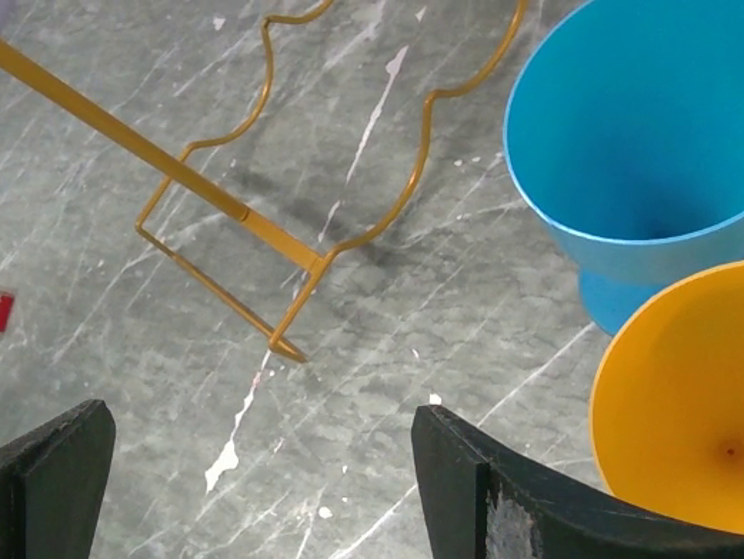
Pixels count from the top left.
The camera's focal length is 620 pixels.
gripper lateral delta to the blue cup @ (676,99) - Right by 5.7 inches
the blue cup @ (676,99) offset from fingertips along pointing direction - 4.9 inches
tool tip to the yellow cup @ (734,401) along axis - 1.6 inches
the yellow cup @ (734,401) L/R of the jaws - Right
